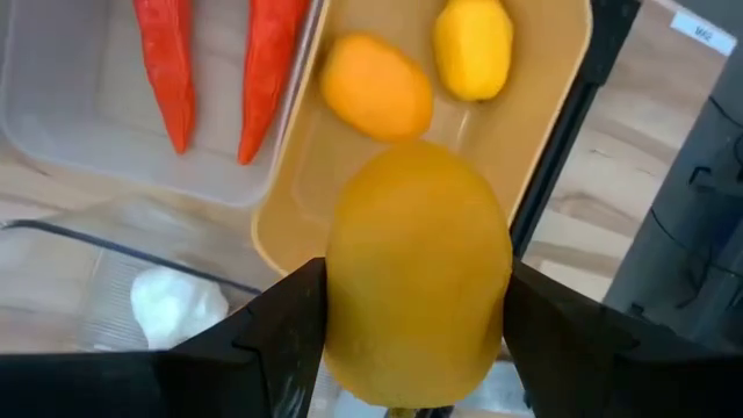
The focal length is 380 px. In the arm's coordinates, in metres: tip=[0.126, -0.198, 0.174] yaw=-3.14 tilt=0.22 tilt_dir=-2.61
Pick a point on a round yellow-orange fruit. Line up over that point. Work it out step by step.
Round yellow-orange fruit: at (419, 247)
Where the gripper would land: (414, 275)
Error right in the picture ≈ -0.004 m
Error up in the picture ≈ 0.015 m
Picture right, in the arm's axes = (cos(yaw), sin(yaw)) = (cos(-3.14), sin(-3.14)) = (-1.000, -0.002)
Picture up, in the arm's axes = (-sin(yaw), cos(yaw)) = (0.002, -1.000)
Move = error right × picture right + error up × picture up = -0.004 × (-1.000, -0.002) + 0.015 × (0.002, -1.000) = (0.004, -0.015) m
New position = tip + move = (0.126, -0.198) + (0.004, -0.015) = (0.130, -0.213) m
Distance to move = √(0.004² + (-0.015)²) = 0.016 m
Already lined up (within 0.02 m)? 0.016 < 0.02, so yes
